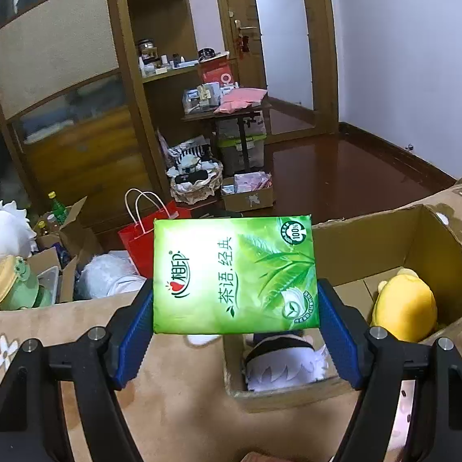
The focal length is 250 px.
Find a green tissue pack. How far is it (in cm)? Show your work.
Position in the image: (237, 275)
Edge pixels: (153, 277), (315, 273)
Span in pixels = sqrt((315 - 153)**2 + (277 - 273)**2) = 162 px
Actual span ~ 6.8 cm
Distance from the camera = focal length * actual span / span in pixels = 250 * 6.8 / 162 = 10.5 cm
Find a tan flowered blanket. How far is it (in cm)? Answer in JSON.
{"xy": [169, 407], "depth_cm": 20.4}
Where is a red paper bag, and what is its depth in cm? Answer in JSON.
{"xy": [137, 236], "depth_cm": 72.9}
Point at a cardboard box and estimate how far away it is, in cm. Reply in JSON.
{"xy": [364, 251], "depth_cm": 26.0}
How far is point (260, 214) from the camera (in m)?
1.176
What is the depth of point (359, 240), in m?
0.250
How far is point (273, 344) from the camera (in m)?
0.211
